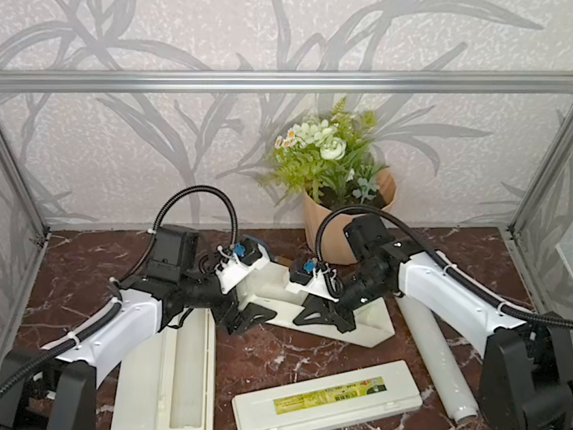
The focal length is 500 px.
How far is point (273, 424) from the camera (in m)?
0.887
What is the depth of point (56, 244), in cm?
120.4
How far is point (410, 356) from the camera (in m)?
1.008
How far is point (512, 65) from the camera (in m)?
0.963
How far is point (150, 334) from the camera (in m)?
0.660
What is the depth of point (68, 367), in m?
0.509
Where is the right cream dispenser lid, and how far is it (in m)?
(348, 398), 0.915 m
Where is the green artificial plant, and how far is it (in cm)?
(336, 156), 93.8 cm
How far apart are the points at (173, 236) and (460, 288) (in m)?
0.396
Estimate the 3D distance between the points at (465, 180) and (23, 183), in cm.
101.8
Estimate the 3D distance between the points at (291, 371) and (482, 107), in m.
0.665
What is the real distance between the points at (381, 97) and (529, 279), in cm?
55.2
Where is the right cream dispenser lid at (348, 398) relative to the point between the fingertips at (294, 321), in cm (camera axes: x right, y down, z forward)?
10.0, 14.2, 2.5
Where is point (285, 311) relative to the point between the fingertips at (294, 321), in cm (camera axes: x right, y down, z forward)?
-1.9, -2.2, -3.2
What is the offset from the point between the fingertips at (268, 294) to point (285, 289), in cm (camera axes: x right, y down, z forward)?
2.7, -1.0, -7.9
